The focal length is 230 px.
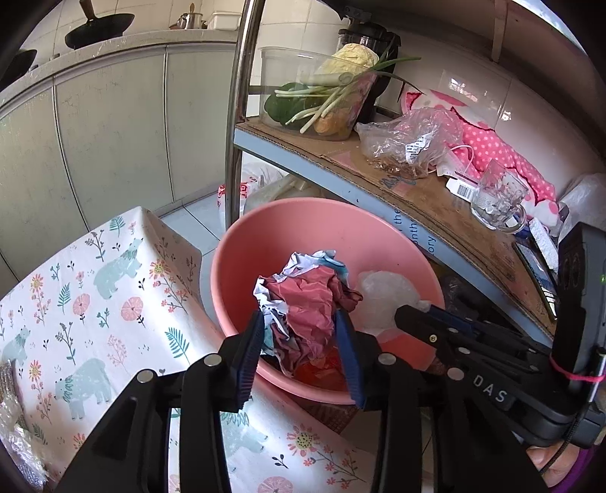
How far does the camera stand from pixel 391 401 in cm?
5.6

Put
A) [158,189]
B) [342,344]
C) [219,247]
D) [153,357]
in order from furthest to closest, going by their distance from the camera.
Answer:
[158,189]
[219,247]
[153,357]
[342,344]

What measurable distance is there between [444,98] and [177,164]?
36.53 inches

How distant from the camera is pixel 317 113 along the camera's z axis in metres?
0.332

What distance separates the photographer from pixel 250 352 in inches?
3.47

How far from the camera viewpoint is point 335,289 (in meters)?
0.132

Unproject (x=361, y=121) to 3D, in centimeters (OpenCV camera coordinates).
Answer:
(12.6, -28.7, 42.1)

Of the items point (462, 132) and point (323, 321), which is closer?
point (323, 321)

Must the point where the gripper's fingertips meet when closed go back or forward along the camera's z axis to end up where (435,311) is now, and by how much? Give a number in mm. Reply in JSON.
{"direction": "forward", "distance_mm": 25}

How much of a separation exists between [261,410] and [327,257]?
0.347ft

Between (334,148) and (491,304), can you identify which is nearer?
(491,304)

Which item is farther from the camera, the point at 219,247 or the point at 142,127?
the point at 142,127

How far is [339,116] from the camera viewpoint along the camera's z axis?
1.135 feet

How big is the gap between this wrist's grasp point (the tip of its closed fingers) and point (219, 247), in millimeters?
103

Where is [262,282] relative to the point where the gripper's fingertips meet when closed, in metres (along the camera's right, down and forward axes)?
(-0.022, -0.021, 0.003)

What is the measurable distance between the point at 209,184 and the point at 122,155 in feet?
1.504

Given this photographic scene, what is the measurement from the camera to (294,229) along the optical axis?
0.284 metres

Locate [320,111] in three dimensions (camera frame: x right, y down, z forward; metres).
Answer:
(0.032, -0.241, 0.329)

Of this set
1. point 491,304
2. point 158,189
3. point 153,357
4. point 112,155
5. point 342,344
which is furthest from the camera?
point 158,189

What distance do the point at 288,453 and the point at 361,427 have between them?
0.992ft

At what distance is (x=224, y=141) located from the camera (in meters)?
0.896

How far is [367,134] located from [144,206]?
861 mm

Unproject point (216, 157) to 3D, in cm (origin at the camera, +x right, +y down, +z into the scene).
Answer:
(-37.6, -44.5, 92.1)

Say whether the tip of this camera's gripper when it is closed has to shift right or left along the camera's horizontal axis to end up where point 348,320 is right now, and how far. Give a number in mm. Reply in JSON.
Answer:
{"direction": "right", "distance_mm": 23}

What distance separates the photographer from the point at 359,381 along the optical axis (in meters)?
0.071

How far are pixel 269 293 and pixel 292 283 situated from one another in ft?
0.046

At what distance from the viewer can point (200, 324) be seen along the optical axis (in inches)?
5.92
